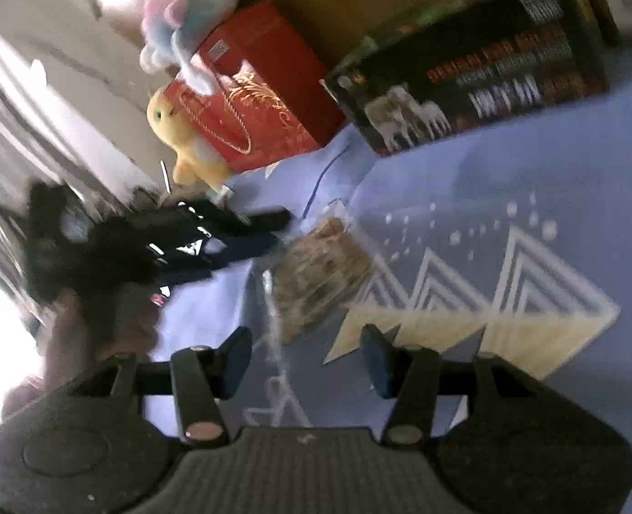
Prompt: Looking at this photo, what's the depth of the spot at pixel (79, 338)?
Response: about 161 millimeters

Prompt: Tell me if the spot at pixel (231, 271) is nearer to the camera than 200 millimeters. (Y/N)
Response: N

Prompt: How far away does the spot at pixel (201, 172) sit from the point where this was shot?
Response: about 563 millimeters

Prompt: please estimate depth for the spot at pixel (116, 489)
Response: about 37 millimeters

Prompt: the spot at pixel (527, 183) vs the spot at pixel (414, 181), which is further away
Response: the spot at pixel (414, 181)

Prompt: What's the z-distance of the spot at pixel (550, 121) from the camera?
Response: about 160 millimeters

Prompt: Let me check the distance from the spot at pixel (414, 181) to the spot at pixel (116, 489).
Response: about 221 millimeters

